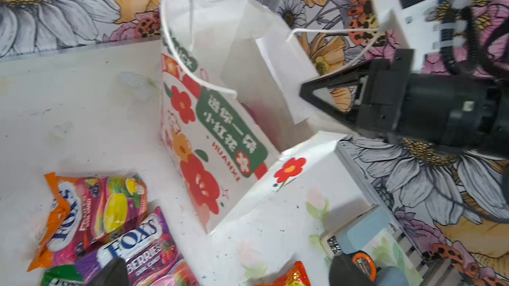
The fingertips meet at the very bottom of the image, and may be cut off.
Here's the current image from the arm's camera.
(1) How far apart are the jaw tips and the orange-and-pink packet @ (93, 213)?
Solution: 31.8 cm in a straight line.
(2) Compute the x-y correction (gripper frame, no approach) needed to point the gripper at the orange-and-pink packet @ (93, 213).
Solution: It's 18.7 cm to the left and 16.1 cm down.
